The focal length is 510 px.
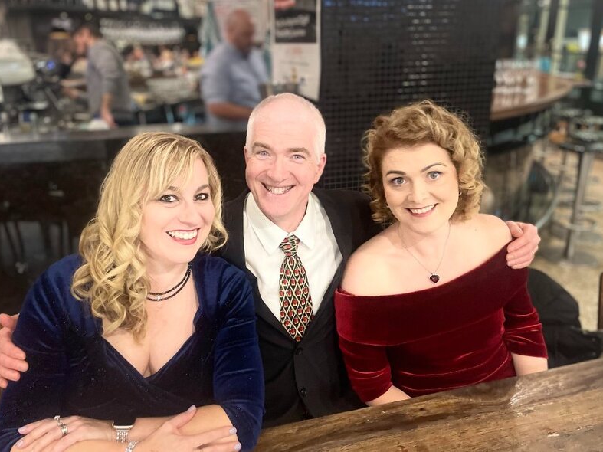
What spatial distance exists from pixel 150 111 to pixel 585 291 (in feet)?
17.0

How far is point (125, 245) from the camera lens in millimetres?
1047

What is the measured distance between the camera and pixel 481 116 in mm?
2572

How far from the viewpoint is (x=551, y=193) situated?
522 cm

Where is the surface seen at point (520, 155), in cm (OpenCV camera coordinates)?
(198, -64, 461)

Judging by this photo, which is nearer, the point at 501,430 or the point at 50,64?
the point at 501,430

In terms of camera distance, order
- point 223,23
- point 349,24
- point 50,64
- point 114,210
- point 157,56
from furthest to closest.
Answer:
point 157,56 > point 50,64 > point 223,23 > point 349,24 > point 114,210

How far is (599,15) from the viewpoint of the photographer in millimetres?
8518

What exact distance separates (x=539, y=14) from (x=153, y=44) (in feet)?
24.7

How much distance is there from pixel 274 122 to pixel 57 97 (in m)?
5.53

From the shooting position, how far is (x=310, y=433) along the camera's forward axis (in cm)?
124

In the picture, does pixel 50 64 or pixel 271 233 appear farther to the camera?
pixel 50 64

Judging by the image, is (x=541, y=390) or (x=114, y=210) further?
(x=541, y=390)

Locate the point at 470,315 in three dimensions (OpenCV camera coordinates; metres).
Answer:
(0.49, 0.26, 1.49)

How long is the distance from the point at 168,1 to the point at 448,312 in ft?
30.4

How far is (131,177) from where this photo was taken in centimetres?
103

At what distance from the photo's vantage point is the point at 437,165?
132cm

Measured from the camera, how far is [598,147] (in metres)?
4.37

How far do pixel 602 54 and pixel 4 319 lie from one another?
10088mm

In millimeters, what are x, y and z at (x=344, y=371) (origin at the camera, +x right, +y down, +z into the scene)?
(129, 436, 1529)

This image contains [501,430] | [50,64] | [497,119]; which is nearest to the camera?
[501,430]

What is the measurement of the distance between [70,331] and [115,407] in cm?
20

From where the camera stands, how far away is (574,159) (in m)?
8.13
